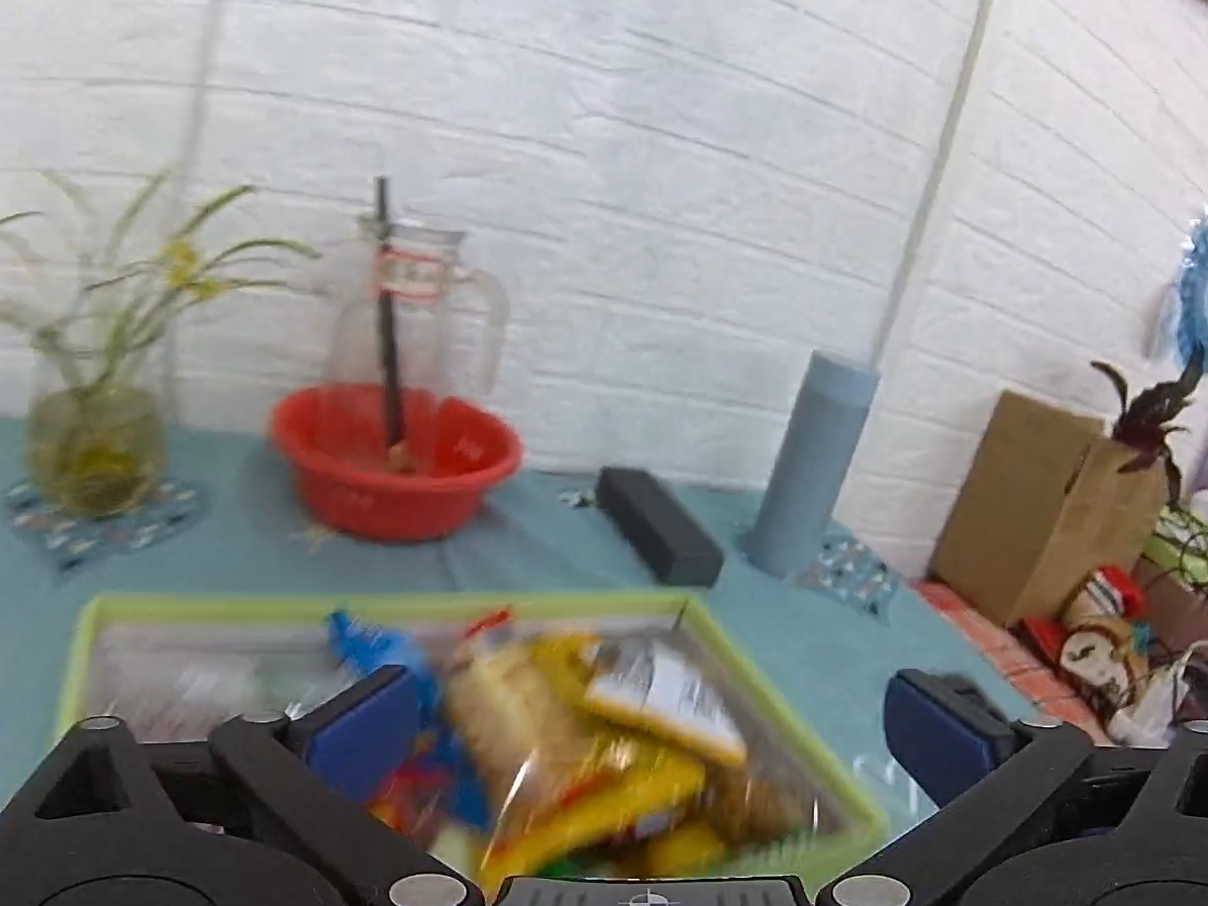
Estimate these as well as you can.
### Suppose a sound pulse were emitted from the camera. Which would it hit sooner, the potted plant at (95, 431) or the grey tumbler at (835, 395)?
The potted plant.

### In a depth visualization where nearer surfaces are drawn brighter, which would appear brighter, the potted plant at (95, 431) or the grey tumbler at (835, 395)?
The potted plant.

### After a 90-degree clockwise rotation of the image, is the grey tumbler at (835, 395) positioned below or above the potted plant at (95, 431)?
Below.

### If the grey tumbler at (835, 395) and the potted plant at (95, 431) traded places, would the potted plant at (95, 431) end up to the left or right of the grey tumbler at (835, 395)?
Right.

